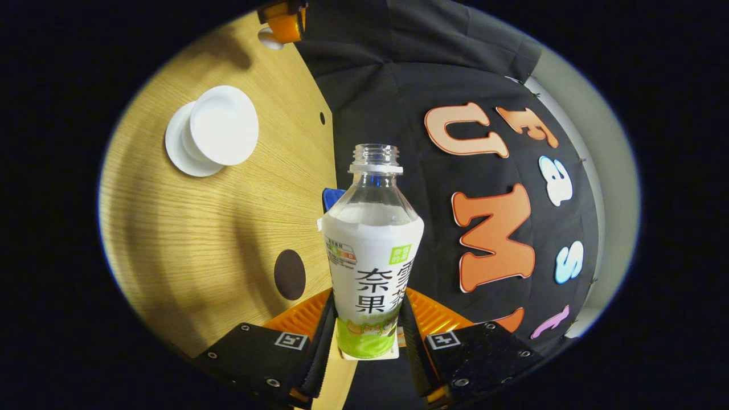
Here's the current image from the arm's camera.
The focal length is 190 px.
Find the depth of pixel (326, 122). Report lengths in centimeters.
Around 63.7 cm.
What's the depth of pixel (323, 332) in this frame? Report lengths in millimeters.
Around 75 mm.
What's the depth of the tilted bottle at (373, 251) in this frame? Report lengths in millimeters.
Around 79 mm.
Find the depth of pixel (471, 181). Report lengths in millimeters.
Around 496 mm.
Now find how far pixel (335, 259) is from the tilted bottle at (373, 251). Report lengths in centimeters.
Around 2.3 cm.
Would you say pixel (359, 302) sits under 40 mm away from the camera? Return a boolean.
False
